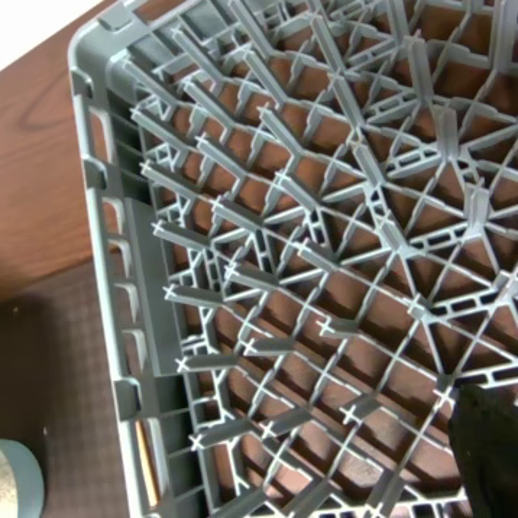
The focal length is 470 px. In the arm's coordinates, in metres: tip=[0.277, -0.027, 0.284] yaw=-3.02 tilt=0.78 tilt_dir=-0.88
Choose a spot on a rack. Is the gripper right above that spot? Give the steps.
Rack: pixel (232, 214)
Going straight down, the gripper lands at: (398, 376)
Gap right in the picture ≈ -0.124 m
Gap up in the picture ≈ 0.133 m
Picture right, in the arm's axes = (cos(yaw), sin(yaw)) = (cos(-3.02), sin(-3.02)) = (-0.993, -0.121)
Picture up, in the arm's axes = (-sin(yaw), cos(yaw)) = (0.121, -0.993)
Move = gap right × picture right + gap up × picture up = -0.124 × (-0.993, -0.121) + 0.133 × (0.121, -0.993) = (0.139, -0.117) m
Goal = tip + move = (0.277, -0.027) + (0.139, -0.117) = (0.416, -0.144) m
Length of the move = √(0.139² + (-0.117)²) = 0.182 m
Lined up (within 0.02 m)? 0.182 ≥ 0.02, so no
